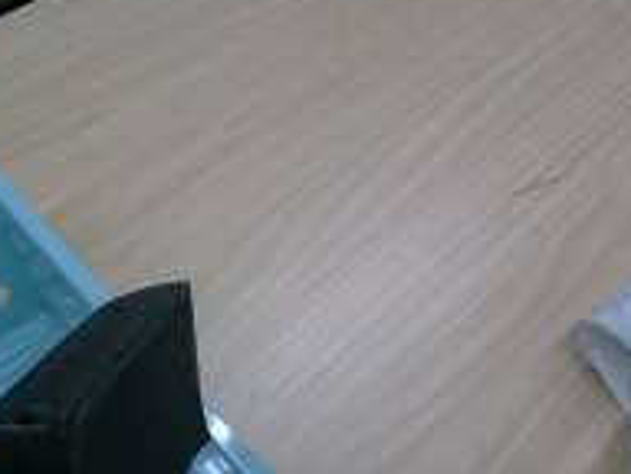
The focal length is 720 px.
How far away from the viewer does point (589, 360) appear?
0.259m

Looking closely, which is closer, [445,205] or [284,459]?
[284,459]

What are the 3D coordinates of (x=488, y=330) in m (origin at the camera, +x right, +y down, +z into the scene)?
(0.069, 0.037, 0.279)

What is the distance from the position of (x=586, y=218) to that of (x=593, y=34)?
0.137 metres

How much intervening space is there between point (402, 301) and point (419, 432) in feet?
0.193

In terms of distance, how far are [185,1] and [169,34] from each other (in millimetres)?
33

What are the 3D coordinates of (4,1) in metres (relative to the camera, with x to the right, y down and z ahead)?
(-0.414, -0.314, 1.038)

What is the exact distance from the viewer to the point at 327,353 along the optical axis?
279mm

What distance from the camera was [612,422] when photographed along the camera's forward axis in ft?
0.814

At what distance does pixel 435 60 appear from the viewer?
1.277 feet

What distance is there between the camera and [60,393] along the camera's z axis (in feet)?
0.236

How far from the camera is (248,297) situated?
0.985 feet

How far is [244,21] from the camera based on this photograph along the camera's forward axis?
0.426m

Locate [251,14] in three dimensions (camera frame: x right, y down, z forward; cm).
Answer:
(-3.5, -12.7, 42.8)

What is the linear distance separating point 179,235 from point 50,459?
0.863 ft

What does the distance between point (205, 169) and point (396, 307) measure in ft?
0.395

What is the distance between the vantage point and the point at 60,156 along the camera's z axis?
14.41 inches

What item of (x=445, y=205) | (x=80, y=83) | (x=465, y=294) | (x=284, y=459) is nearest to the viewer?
(x=284, y=459)

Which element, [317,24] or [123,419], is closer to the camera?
[123,419]

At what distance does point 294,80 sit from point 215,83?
4.1 cm

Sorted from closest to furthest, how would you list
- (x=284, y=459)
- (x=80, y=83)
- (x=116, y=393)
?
(x=116, y=393) < (x=284, y=459) < (x=80, y=83)

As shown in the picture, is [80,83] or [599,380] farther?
[80,83]

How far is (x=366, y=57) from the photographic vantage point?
0.395 m
